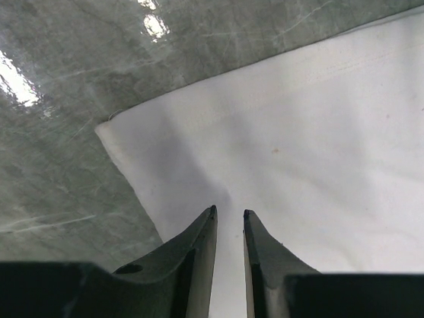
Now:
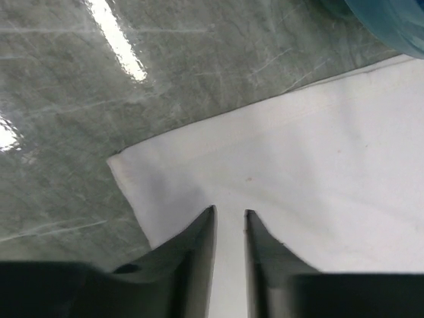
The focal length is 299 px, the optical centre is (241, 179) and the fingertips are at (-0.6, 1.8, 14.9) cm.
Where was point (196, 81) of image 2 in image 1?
[205, 44]
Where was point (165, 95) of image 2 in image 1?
[163, 63]
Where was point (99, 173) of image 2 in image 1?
[83, 161]
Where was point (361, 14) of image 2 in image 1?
out of view
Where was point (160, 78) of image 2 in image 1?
[156, 40]
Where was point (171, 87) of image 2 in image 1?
[171, 53]
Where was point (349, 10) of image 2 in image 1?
out of view
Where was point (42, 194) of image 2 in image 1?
[14, 185]
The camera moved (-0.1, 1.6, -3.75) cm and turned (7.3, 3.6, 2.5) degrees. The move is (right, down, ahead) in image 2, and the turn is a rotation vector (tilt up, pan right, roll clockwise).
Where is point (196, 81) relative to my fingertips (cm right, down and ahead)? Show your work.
In image 1: (205, 44)
Lens distortion: small
With the camera's turn undone = (205, 44) rotated by (-7.3, -3.6, -2.5) degrees = (183, 89)
Parallax in x = 183 - 196 = -13 px
Pixels from centre = 183 - 241 = -58 px
Depth = (focal length * move right - pixels from centre * move ahead) / parallax = (299 * (-0.1) - (-58) * (-3.75)) / (-13) = (-29.9 - 217.5) / (-13) = -247.4 / (-13) = 19.0 cm
Right of the camera = (x - centre x) * depth / focal length = (196 - 241) * 19.0 / 299 = -2.9 cm
Down from the camera = (y - centre y) * depth / focal length = (81 - 179) * 19.0 / 299 = -6.2 cm
From the fingertips = (right, down, depth) - fingertips = (-2.9, -6.2, 19.0) - (-0.6, 1.8, 14.9) = (-2.3, -8.0, 4.1) cm
Is that point where the fingertips would close? no
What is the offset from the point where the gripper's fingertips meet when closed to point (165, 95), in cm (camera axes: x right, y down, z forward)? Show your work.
In image 1: (163, 63)
Lens distortion: small
With the camera's turn undone = (163, 63) rotated by (-7.3, -3.6, -2.5) degrees = (142, 107)
Parallax in x = 142 - 165 = -23 px
Pixels from centre = 142 - 241 = -99 px
Depth = (focal length * move right - pixels from centre * move ahead) / parallax = (299 * (-0.1) - (-99) * (-3.75)) / (-23) = (-29.9 - 371.25) / (-23) = -401.15 / (-23) = 17.4 cm
Right of the camera = (x - centre x) * depth / focal length = (165 - 241) * 17.4 / 299 = -4.4 cm
Down from the camera = (y - centre y) * depth / focal length = (95 - 179) * 17.4 / 299 = -4.9 cm
From the fingertips = (right, down, depth) - fingertips = (-4.4, -4.9, 17.4) - (-0.6, 1.8, 14.9) = (-3.8, -6.7, 2.5) cm
Is that point where the fingertips would close? no
